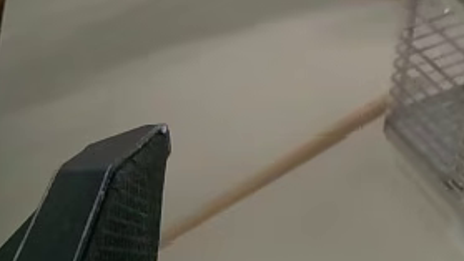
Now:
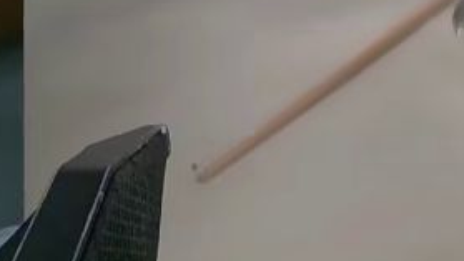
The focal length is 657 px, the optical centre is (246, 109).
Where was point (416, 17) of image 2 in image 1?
[353, 121]
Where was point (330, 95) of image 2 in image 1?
[259, 191]
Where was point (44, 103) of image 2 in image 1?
out of view
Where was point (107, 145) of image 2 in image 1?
on the gripper
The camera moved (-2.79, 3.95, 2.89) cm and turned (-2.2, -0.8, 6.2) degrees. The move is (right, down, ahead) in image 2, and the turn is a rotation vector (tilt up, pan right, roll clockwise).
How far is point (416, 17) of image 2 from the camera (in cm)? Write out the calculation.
In image 1: (353, 121)
Lens distortion: small
Without the rotation = (353, 121) rotated by (2.2, 0.8, -6.2) degrees = (362, 84)
Shift in y = 84 − 17 = 67 px
Pixels from centre = 84 − 109 = -25 px
Depth = (focal length × move down − pixels from centre × move ahead) / shift = (657 × 3.95 − (-25) × 2.89) / 67 = (2595.15 − (-72.25)) / 67 = 2667.4 / 67 = 39.8 cm
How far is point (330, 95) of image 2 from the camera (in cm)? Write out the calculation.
In image 1: (259, 191)
Lens distortion: small
Without the rotation = (259, 191) rotated by (2.2, 0.8, -6.2) degrees = (275, 163)
Shift in y = 163 − 95 = 68 px
Pixels from centre = 163 − 109 = 54 px
Depth = (focal length × move down − pixels from centre × move ahead) / shift = (657 × 3.95 − 54 × 2.89) / 68 = (2595.15 − 156.06) / 68 = 2439.09 / 68 = 35.9 cm
